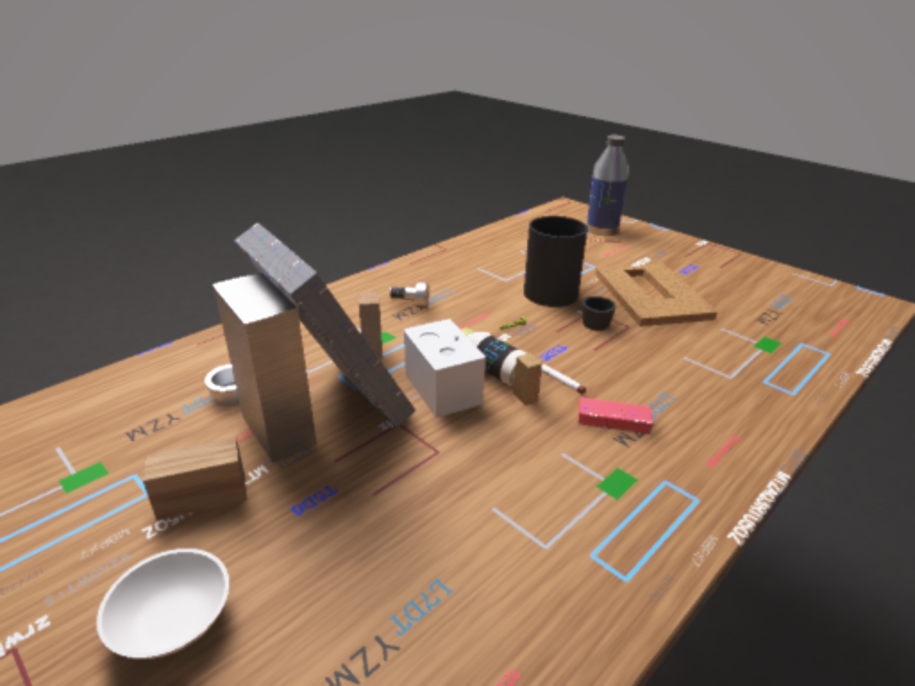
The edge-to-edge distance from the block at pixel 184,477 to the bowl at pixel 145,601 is 6.5 cm.
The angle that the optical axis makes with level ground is 32°.
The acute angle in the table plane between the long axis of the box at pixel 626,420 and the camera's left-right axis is 12°.
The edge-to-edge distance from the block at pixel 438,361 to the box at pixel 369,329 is 4.9 cm.
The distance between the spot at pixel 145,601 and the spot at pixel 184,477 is 10.6 cm.
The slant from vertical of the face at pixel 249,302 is 90°.
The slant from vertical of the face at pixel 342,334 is 0°.
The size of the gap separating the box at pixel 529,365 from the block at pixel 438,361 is 4.3 cm.
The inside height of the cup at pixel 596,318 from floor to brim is 3.1 cm.
